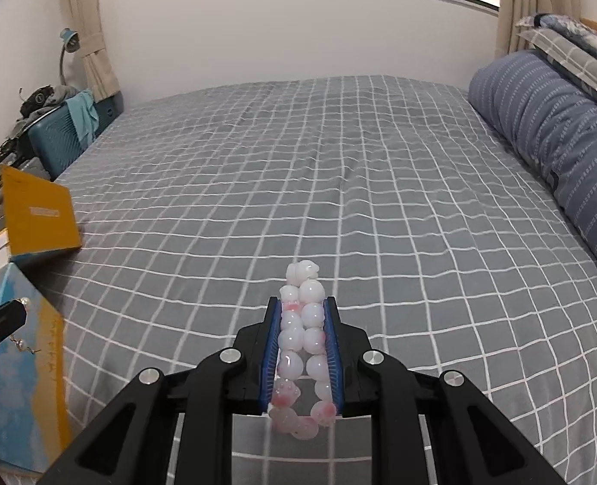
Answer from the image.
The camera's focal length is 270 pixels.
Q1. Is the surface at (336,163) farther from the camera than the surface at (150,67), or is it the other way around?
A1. The surface at (150,67)

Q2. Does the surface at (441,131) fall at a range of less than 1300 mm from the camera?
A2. Yes

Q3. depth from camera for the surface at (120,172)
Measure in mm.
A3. Around 588 mm

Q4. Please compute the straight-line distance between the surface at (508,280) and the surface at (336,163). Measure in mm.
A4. Around 363 mm

